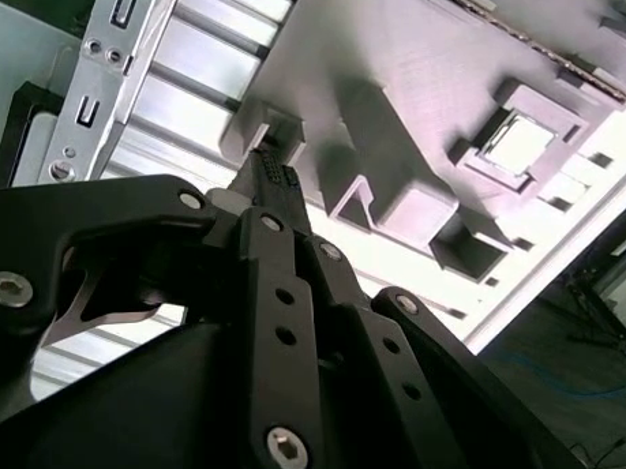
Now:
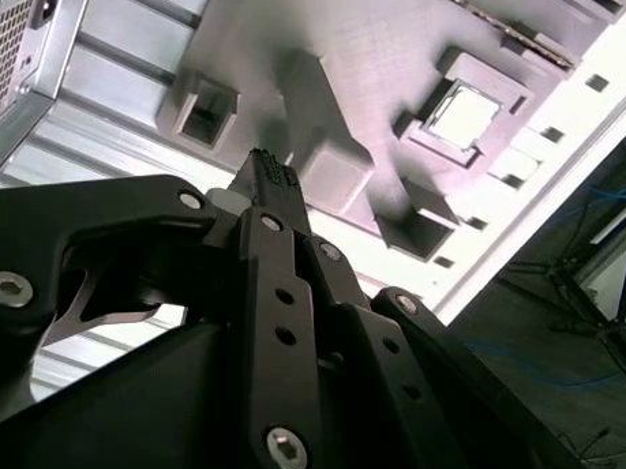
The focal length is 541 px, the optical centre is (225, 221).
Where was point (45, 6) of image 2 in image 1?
hidden
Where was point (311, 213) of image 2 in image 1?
[364, 233]
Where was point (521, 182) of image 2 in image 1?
[569, 205]
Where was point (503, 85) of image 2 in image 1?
[559, 115]
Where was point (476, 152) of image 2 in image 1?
[528, 177]
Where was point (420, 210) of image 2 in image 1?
[476, 234]
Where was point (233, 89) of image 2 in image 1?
[298, 116]
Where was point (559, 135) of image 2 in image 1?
[608, 161]
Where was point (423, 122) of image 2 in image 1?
[479, 149]
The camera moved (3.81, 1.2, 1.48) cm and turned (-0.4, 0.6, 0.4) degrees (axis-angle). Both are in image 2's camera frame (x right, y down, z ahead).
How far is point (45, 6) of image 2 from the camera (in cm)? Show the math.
Match in image 1: hidden, so can't triangulate
Depth by eye ≈ 28.3 cm
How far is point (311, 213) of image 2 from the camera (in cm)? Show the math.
Match in image 1: (364, 233)
Lens distortion: small
Without the rotation = (364, 233) rotated by (0.4, -0.6, -0.4) degrees = (358, 228)
Shift in x = 358 − 311 = 47 px
Pixels from centre = 358 − 225 = 133 px
Depth = (focal length × move right − pixels from centre × move ahead) / shift = (541 × 3.81 − 133 × 1.48) / 47 = (2061.21 − 196.84) / 47 = 1864.37 / 47 = 39.7 cm
